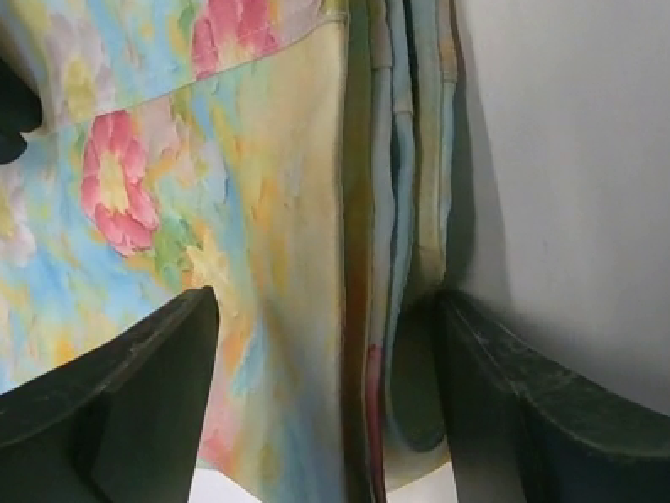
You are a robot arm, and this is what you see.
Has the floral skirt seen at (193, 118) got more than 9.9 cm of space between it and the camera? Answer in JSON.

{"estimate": true}

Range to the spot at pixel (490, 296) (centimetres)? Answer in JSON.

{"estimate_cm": 14.1}

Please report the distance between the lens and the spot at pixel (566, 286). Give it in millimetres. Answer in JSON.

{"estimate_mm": 128}

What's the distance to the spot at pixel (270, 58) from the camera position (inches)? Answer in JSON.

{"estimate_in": 5.3}

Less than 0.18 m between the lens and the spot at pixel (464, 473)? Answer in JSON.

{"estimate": true}

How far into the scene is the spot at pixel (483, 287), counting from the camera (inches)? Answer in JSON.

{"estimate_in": 5.6}

